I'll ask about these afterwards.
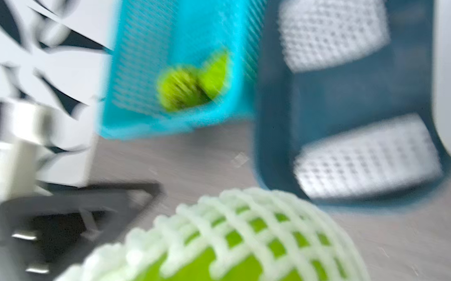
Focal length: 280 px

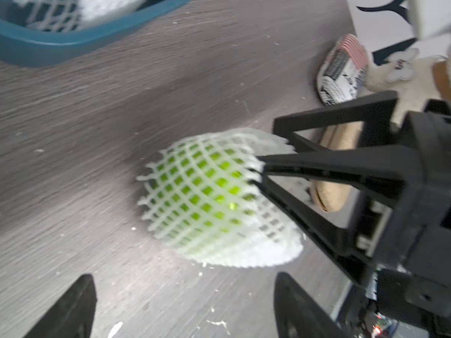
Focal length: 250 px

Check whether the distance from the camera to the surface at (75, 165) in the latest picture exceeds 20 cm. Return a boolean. False
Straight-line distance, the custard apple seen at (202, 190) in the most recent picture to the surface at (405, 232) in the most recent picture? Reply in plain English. Somewhere around 9 cm.
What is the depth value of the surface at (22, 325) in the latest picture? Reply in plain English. About 13 cm from the camera.
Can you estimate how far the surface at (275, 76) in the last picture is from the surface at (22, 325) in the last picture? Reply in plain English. My estimate is 33 cm.
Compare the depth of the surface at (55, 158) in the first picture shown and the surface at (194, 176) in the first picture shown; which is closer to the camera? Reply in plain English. The surface at (194, 176) in the first picture shown is closer to the camera.
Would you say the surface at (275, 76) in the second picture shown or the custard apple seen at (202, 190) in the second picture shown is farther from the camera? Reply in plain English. the surface at (275, 76) in the second picture shown
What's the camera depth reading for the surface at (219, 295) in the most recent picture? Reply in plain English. Around 24 cm.
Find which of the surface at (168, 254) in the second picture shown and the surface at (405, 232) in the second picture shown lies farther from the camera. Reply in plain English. That's the surface at (168, 254) in the second picture shown.
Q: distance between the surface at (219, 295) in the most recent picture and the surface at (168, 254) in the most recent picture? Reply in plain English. approx 7 cm
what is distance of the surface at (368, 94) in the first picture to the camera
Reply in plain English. It's 28 cm away.
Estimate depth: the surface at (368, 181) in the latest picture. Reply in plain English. The surface at (368, 181) in the latest picture sits about 12 cm away.
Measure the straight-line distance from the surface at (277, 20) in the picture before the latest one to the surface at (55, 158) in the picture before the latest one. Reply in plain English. My estimate is 58 cm.
